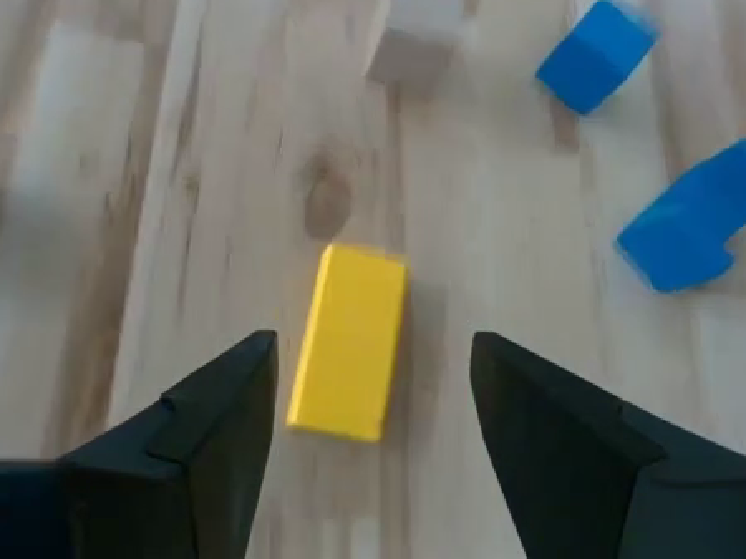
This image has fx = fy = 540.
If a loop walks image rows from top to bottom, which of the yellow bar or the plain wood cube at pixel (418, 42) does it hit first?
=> the plain wood cube
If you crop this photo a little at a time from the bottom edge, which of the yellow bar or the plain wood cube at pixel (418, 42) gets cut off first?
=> the yellow bar
